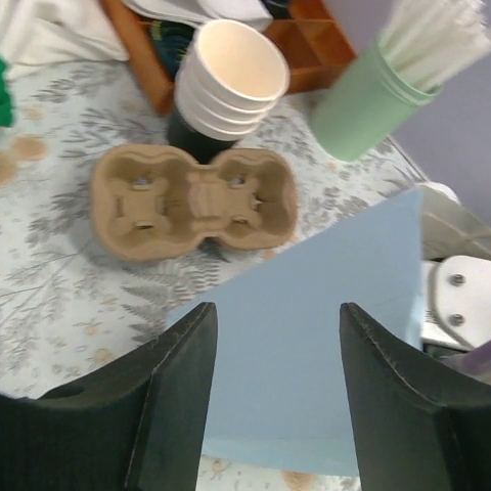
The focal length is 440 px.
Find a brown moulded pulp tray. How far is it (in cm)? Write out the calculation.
Pixel: (171, 202)
Opposite edges: (91, 202), (296, 202)
Size in the image = 296 - 91 = 205 px
Real size ≈ 21.1 cm
Distance from the camera = focal length · real size / size in the image = 440 · 21.1 / 205 = 45.3 cm
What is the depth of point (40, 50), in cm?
45.0
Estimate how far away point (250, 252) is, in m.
0.508
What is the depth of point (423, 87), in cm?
55.5
